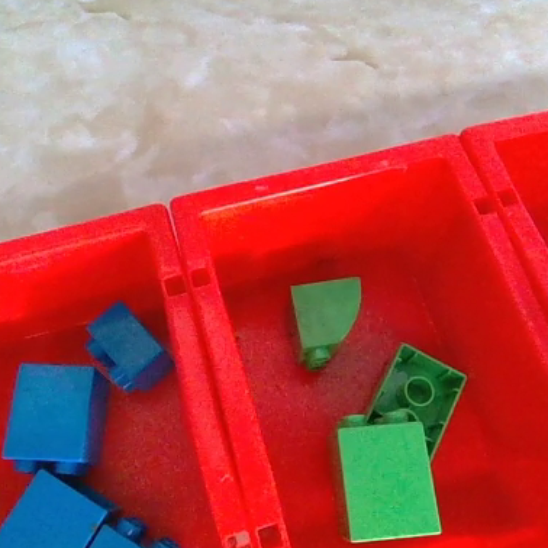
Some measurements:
If this photo were flipped top-to-bottom, on which side of centre would the blue brick seen at (58,400) be: left or right? Return JSON. -> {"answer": "left"}
Would a block dropped immediately to the image-right of the green lego seen at (326,306) crowd the space between the green lego seen at (326,306) and the blue brick seen at (58,400)? Return JSON. -> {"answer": "no"}
Would taping a card over the left half of the image leave the green brick seen at (419,386) mostly uncovered? Return JSON. -> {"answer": "yes"}
After swapping the positions of the green lego seen at (326,306) and the green brick seen at (419,386) in an editor, which side of the green brick seen at (419,386) is the green lego seen at (326,306) on, right or left? Return JSON. -> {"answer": "right"}
Rejecting the object shown lower in the frame, which of the green lego seen at (326,306) or the blue brick seen at (58,400) would be chosen? Return JSON. -> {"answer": "the green lego"}
